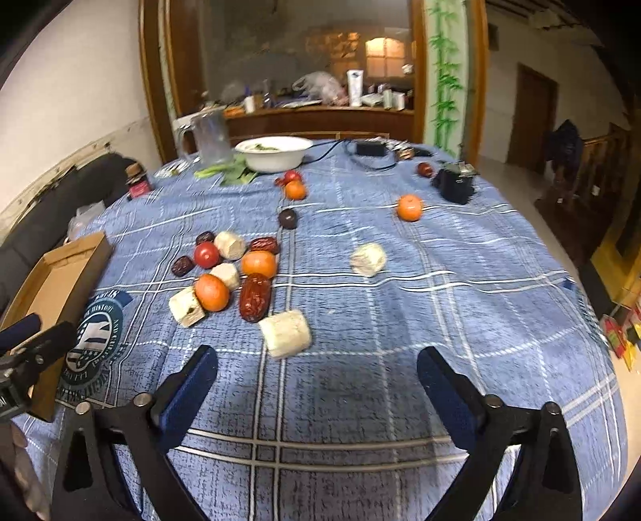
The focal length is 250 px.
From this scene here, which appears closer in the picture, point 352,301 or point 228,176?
point 352,301

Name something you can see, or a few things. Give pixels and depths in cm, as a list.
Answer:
- pale chunk [285, 333]: 15.9 cm
- red date [254, 297]: 19.6 cm
- tomato [206, 254]: 24.3 cm

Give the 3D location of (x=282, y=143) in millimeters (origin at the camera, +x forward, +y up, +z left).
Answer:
(481, 292, 75)

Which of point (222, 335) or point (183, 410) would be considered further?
point (222, 335)

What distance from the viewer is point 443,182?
1.130 ft

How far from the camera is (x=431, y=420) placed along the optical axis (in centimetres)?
12.8

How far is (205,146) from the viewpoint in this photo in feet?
1.511

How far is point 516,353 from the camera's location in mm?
148

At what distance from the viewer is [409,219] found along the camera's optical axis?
0.298m

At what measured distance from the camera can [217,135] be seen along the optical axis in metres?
0.450

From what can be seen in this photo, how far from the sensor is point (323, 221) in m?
0.307

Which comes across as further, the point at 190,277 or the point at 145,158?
the point at 145,158

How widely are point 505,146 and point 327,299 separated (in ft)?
15.042

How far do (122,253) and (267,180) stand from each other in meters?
0.280

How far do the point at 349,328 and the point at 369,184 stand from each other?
11.30 inches

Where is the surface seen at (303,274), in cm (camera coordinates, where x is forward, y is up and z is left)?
(24.0, 0.2, 1.3)

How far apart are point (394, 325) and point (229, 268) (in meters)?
0.160

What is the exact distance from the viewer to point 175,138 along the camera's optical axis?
1245 mm
